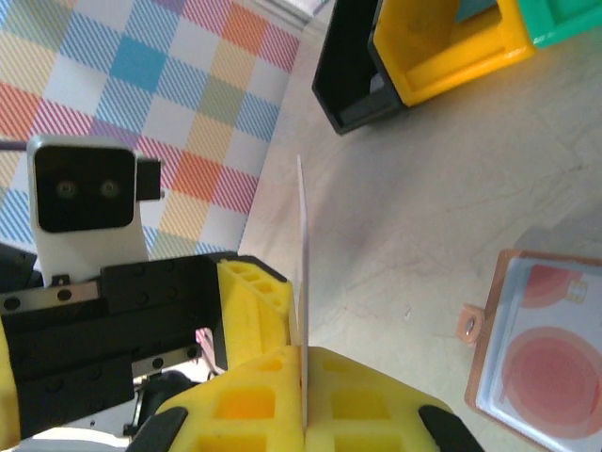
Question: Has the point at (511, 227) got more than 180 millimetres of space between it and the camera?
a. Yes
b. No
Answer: a. Yes

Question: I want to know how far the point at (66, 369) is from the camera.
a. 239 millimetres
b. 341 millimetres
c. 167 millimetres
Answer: c. 167 millimetres

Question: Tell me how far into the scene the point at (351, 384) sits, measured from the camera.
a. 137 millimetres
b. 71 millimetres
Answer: b. 71 millimetres

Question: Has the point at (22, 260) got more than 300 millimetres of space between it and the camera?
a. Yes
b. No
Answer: b. No

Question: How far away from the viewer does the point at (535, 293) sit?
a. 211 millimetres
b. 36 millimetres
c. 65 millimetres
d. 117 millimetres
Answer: a. 211 millimetres

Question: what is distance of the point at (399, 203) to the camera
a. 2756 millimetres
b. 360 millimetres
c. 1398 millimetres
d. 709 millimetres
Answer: b. 360 millimetres

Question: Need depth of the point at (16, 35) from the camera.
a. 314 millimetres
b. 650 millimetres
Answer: b. 650 millimetres

